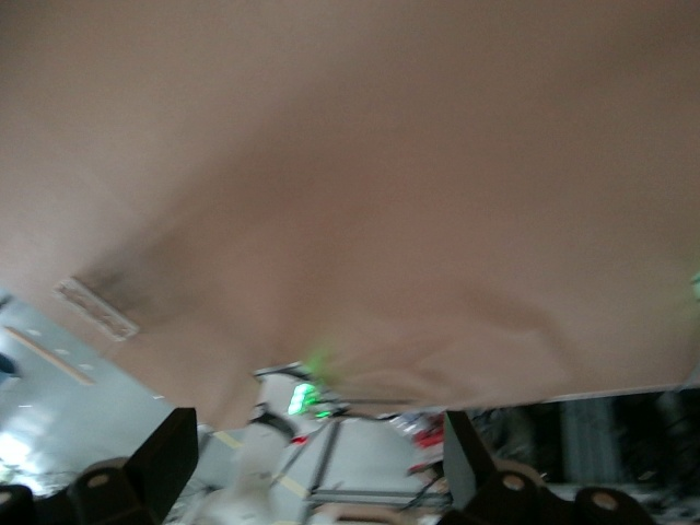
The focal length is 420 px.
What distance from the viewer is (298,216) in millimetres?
748

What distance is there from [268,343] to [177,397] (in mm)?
659

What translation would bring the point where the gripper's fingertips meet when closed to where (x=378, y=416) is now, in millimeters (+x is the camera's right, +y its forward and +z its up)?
(82, 984, -353)

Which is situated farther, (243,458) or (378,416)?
(378,416)

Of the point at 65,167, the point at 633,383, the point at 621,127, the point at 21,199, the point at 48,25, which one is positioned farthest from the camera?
the point at 21,199

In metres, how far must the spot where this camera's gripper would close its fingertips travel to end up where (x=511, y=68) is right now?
0.478

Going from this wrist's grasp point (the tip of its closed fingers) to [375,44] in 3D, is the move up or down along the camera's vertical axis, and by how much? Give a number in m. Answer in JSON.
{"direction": "up", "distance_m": 0.330}

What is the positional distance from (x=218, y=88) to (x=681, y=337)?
2.706ft

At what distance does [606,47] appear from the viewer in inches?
17.73

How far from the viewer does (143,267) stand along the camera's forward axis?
1004 millimetres

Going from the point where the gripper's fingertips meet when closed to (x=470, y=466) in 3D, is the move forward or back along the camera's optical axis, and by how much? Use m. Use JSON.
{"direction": "back", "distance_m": 0.050}

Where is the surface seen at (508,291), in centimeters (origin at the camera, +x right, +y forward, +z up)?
(26.4, 72.0, -4.6)

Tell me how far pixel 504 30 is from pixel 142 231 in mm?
787

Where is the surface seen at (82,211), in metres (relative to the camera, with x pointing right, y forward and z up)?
(-0.598, 0.928, 0.116)

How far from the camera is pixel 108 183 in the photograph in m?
0.837

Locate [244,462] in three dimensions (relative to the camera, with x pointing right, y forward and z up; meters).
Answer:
(-0.252, 0.978, -0.460)

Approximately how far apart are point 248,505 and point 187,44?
87.3cm

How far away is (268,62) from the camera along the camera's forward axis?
57.3 cm

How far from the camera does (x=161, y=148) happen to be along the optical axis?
735mm

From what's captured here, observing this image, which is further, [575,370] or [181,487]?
[575,370]

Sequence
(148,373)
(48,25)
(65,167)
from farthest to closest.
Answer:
(148,373) > (65,167) > (48,25)

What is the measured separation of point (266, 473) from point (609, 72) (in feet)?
3.216

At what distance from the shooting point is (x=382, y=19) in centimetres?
49.6

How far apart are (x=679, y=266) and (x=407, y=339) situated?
484mm

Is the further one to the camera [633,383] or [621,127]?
[633,383]

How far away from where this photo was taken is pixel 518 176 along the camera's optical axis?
22.71 inches

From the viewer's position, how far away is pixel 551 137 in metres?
0.530
